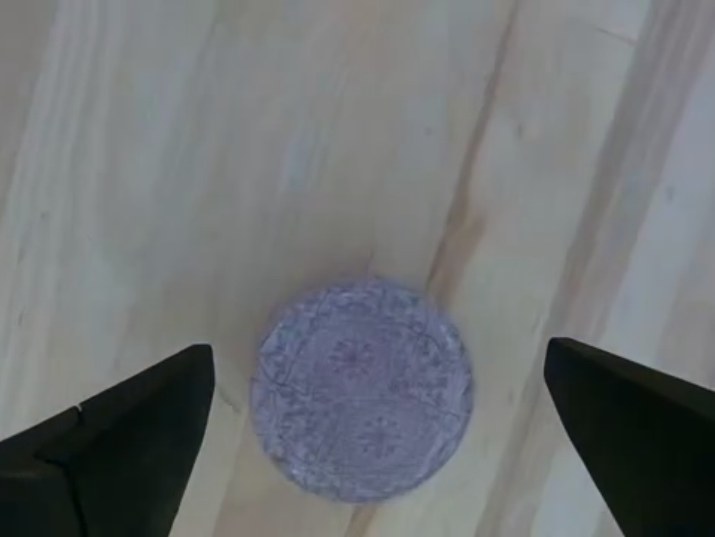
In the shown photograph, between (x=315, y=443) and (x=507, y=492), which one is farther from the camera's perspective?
(x=507, y=492)

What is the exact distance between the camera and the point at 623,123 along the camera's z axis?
17.4cm

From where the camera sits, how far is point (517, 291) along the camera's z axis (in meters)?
0.174

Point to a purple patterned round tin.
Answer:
[365, 384]

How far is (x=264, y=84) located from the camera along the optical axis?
0.508ft

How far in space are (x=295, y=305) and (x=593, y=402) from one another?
0.232 feet

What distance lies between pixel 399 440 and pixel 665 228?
0.127 metres

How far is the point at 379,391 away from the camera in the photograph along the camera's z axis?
12.8cm

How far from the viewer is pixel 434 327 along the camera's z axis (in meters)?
0.130

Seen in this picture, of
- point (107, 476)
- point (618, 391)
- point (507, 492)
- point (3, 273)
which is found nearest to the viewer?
point (107, 476)

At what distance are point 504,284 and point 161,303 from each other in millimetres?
118

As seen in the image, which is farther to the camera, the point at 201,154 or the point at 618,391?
the point at 201,154

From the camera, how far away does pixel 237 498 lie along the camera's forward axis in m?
0.166

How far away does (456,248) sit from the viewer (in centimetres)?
16.9

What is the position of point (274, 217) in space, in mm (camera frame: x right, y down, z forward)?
(-28, -17, 159)

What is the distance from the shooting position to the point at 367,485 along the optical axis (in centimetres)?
13.2

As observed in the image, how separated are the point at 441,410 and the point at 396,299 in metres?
0.033

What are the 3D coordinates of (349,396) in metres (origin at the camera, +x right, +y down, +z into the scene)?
(-0.002, 0.034, 0.127)
